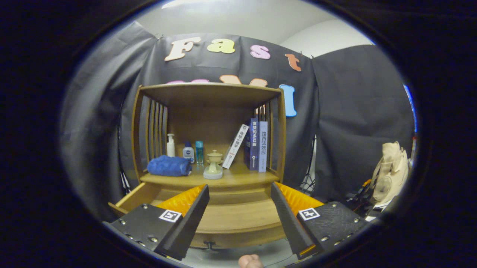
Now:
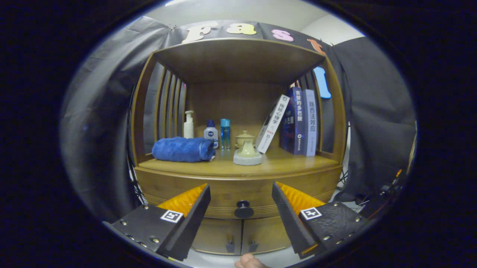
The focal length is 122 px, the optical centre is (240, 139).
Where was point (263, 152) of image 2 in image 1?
[227, 167]
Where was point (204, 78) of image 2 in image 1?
[183, 104]
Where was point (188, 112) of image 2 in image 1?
[169, 135]
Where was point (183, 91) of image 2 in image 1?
[165, 114]
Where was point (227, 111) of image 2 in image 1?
[201, 132]
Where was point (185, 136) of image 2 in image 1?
[169, 154]
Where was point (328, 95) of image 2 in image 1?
[293, 114]
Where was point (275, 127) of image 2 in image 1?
[236, 150]
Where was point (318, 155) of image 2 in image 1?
[268, 171]
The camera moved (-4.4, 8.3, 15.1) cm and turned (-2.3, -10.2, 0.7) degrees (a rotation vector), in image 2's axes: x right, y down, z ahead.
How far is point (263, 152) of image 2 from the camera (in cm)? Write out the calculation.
In image 1: (227, 167)
Lens distortion: too large to triangulate
Estimated depth ≈ 42.7 cm
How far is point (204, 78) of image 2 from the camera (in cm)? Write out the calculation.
In image 1: (183, 104)
Lens distortion: too large to triangulate
Estimated depth ≈ 48.7 cm
